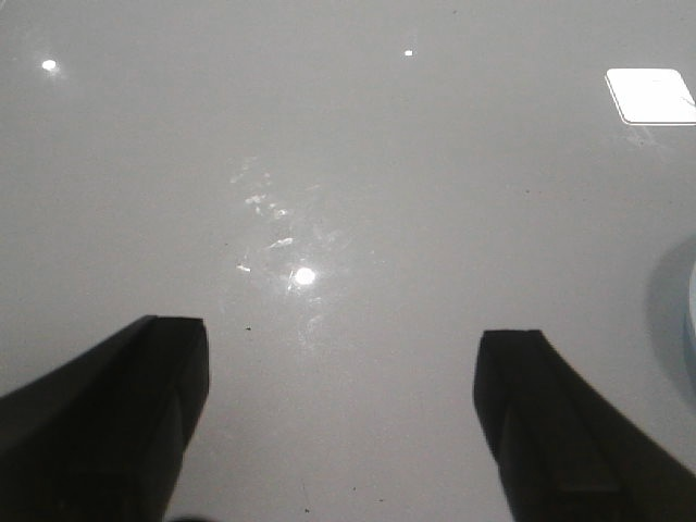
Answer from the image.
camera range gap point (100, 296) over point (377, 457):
0.056 m
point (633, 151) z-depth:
0.439 m
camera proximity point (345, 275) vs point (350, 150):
point (345, 275)
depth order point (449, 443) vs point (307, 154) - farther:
point (307, 154)
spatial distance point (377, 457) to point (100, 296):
0.210 m
